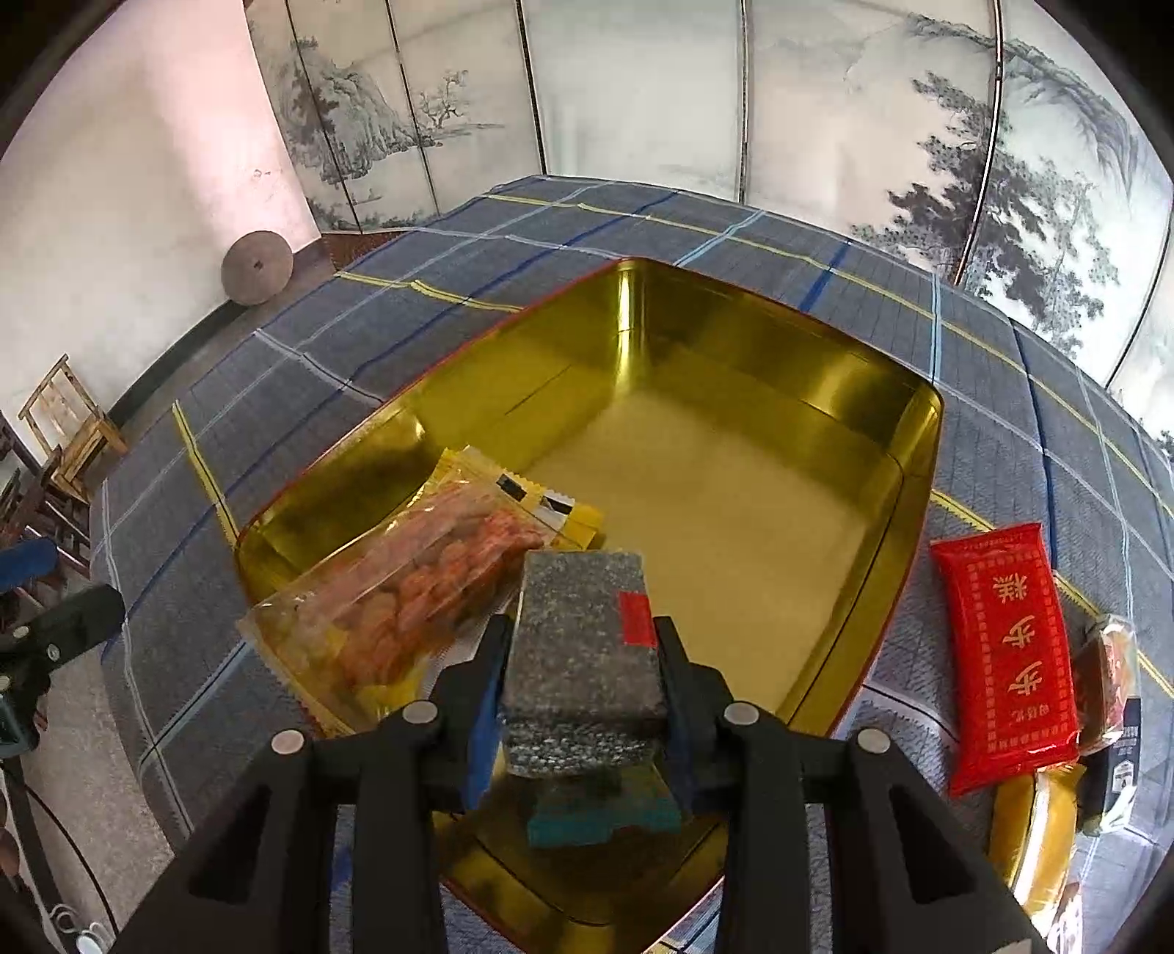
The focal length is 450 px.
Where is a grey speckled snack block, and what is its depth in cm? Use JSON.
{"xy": [585, 693], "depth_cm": 9.3}
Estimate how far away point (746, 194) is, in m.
0.75
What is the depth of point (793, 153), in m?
0.61
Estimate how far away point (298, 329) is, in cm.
31.9
